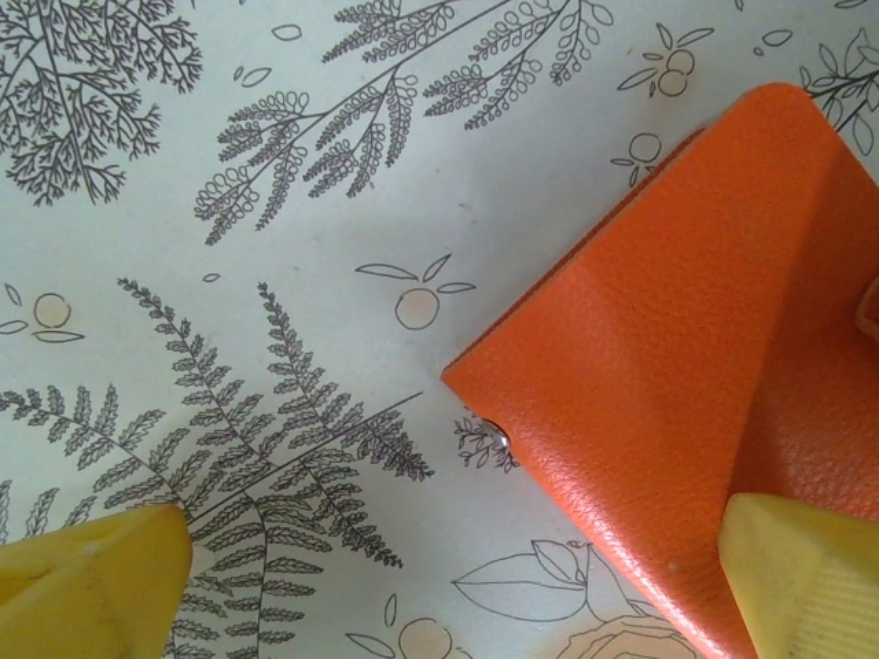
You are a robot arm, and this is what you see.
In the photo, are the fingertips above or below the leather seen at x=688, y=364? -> below
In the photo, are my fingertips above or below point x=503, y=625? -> above
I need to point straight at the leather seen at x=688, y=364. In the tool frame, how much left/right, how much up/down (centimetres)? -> 4cm to the right, then 3cm up
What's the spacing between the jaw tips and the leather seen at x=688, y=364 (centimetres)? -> approximately 5cm
